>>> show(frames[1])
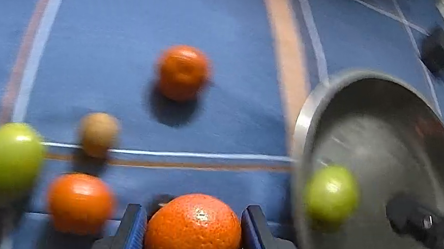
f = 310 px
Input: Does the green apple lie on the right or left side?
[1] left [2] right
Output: 1
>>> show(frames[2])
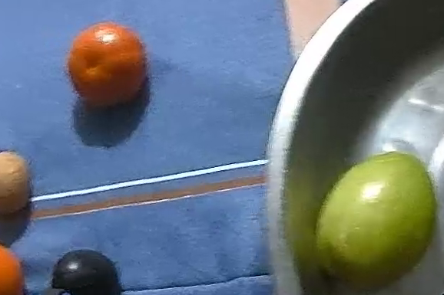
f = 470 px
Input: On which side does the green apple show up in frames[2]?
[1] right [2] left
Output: 1
